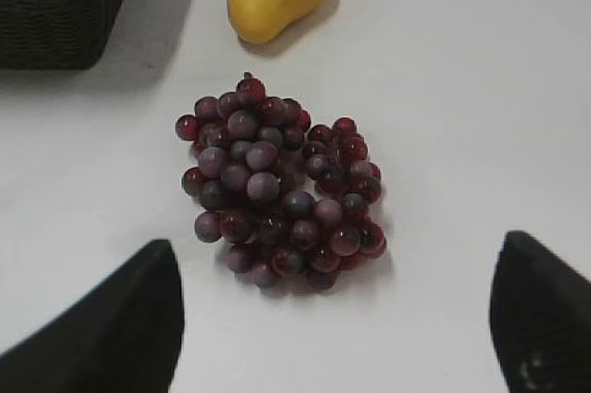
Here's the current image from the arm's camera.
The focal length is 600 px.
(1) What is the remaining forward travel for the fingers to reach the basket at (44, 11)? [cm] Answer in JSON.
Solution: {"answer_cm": 33.3}
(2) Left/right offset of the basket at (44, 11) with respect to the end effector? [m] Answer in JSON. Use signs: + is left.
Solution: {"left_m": 0.200}
